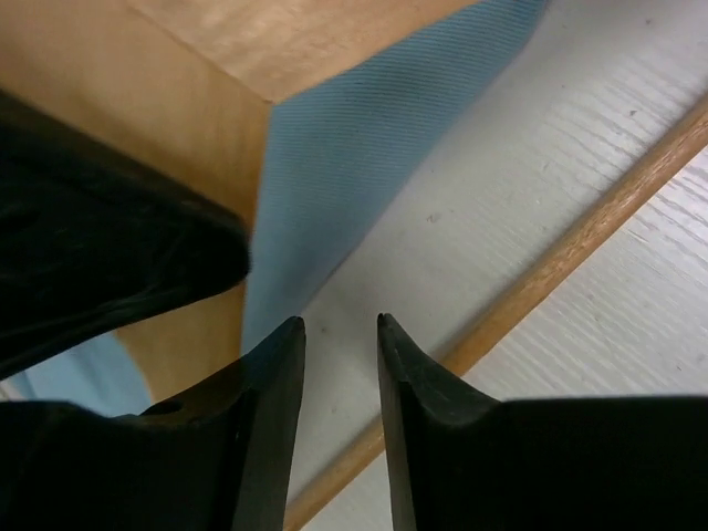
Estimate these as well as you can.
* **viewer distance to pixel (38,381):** 19.4 cm
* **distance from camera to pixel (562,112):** 14.6 cm
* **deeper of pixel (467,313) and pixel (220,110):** Pixel (467,313)
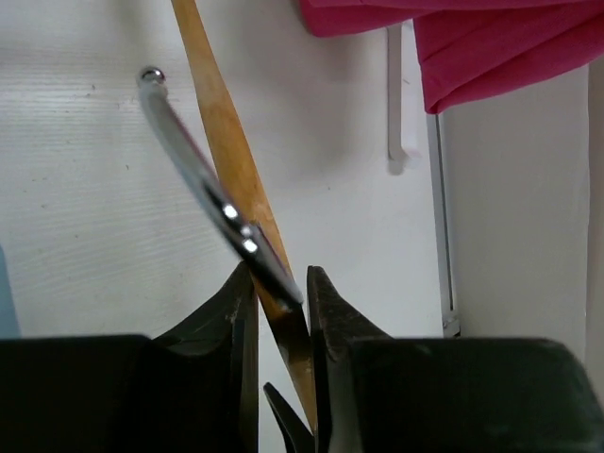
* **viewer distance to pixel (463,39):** 26.1 cm
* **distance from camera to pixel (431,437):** 2.8 cm
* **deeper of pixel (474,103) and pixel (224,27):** Pixel (474,103)
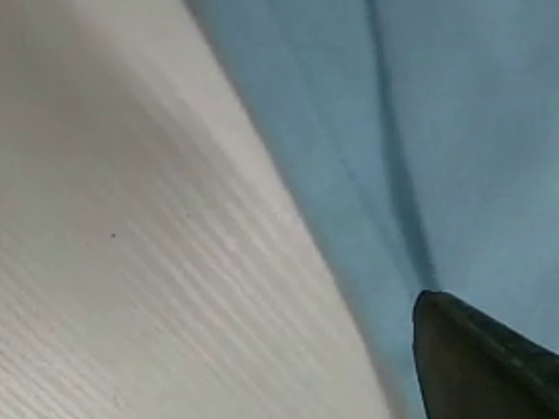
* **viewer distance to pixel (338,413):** 22.9 cm
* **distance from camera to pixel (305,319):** 21.4 cm
